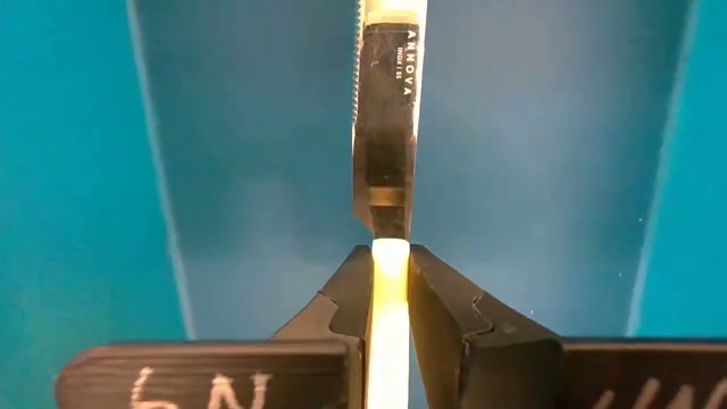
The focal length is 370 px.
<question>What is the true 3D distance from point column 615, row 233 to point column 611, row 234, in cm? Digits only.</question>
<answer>0.1</answer>
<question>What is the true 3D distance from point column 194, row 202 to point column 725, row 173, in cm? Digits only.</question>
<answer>16.1</answer>
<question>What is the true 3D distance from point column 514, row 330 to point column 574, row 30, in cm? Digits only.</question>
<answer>9.4</answer>
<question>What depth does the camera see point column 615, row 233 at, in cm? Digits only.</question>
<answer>12.5</answer>
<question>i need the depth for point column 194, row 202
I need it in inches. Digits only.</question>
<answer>5.0</answer>
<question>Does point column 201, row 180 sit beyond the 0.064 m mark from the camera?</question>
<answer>Yes.</answer>
